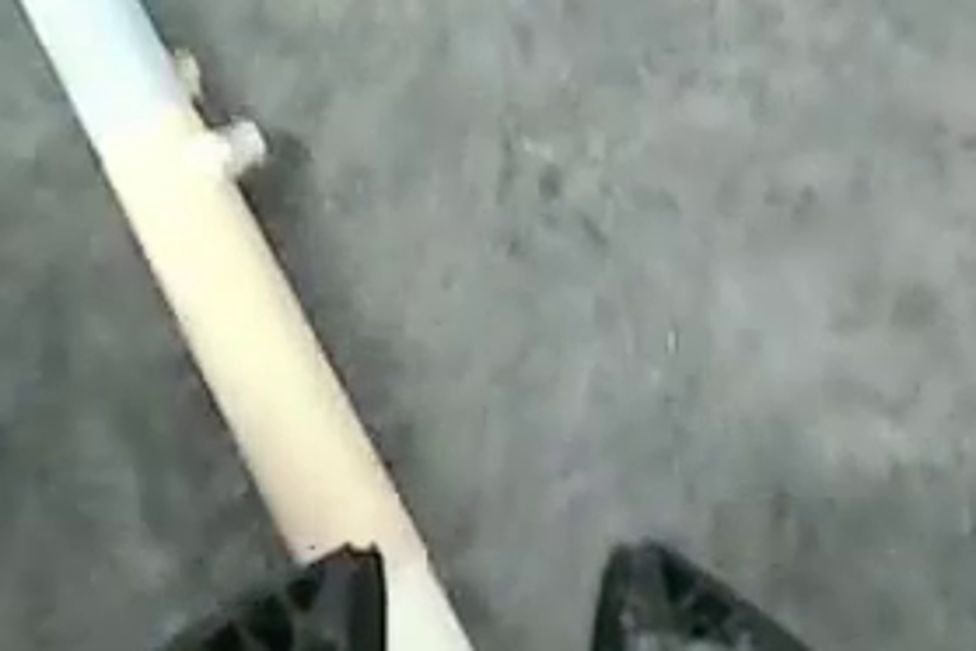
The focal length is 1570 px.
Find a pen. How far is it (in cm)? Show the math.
Position in the image: (152, 169)
Edge pixels: (128, 221), (263, 154)
Span in the image = √((263 − 128)² + (221 − 154)²) = 151 px
Physical span ≈ 1.7 cm
Depth = focal length × physical span / span in the image = 1570 × 1.7 / 151 = 17.7 cm
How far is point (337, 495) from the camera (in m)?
0.16
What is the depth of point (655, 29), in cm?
18.0
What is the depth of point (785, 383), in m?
0.17
